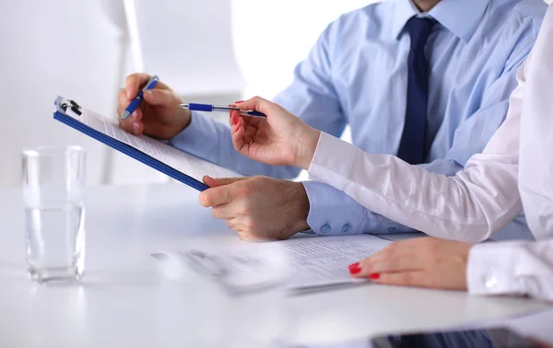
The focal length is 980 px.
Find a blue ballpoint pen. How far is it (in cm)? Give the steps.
Pixel: (219, 109)
Opposite edges: (180, 105), (266, 116)
Apparent size = √((266 - 180)² + (116 - 105)²) = 87 px
Physical size ≈ 13.1 cm
Depth = focal length · physical size / apparent size = 980 · 13.1 / 87 = 147.6 cm
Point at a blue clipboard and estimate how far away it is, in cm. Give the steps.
Pixel: (120, 145)
Opposite edges: (55, 106), (206, 189)
Apparent size = √((206 - 55)² + (189 - 106)²) = 172 px
Physical size ≈ 23.4 cm
Depth = focal length · physical size / apparent size = 980 · 23.4 / 172 = 133.3 cm
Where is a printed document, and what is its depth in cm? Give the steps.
Pixel: (270, 255)
Opposite edges: (152, 255), (390, 242)
Apparent size = √((390 - 152)² + (255 - 242)²) = 238 px
Physical size ≈ 30.1 cm
Depth = focal length · physical size / apparent size = 980 · 30.1 / 238 = 123.9 cm
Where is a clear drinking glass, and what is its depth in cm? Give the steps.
Pixel: (54, 212)
Opposite edges: (53, 146), (55, 279)
Apparent size = √((55 - 53)² + (279 - 146)²) = 133 px
Physical size ≈ 15.2 cm
Depth = focal length · physical size / apparent size = 980 · 15.2 / 133 = 112.0 cm
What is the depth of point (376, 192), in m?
1.378
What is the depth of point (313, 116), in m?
1.914
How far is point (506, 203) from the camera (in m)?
1.367
